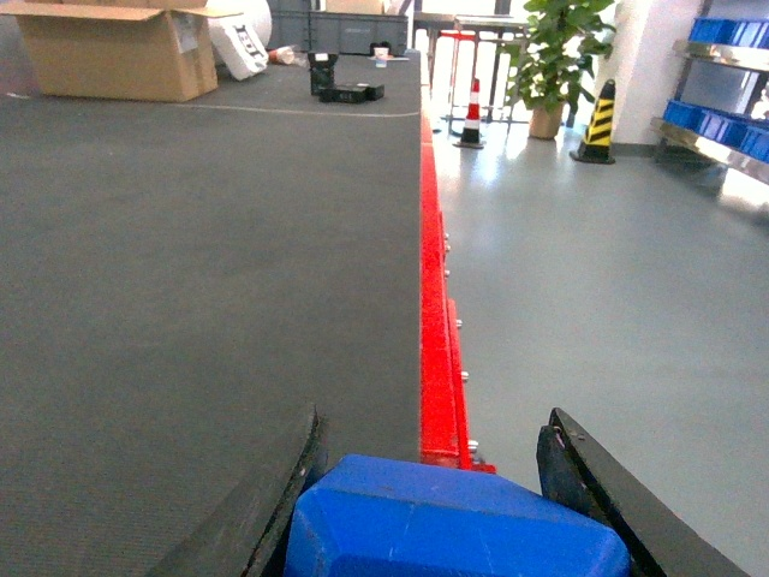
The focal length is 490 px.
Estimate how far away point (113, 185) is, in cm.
85.1
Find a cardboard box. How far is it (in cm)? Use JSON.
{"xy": [170, 59], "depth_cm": 139.7}
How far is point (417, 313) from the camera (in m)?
0.538
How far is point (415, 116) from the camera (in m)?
1.426
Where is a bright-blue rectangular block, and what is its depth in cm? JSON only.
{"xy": [380, 517], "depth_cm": 6.4}
